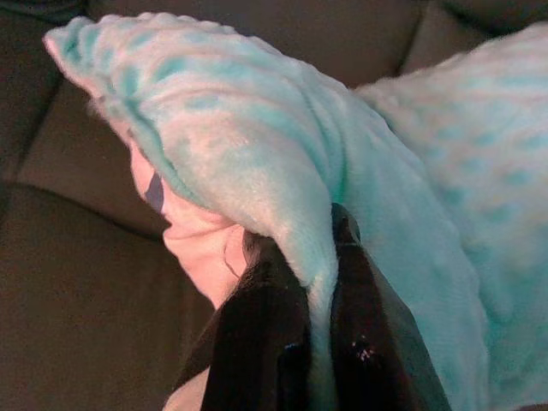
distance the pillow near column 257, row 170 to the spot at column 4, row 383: 29.3 cm
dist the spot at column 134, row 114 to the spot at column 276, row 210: 6.9 cm
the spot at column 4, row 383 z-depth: 24.9 cm
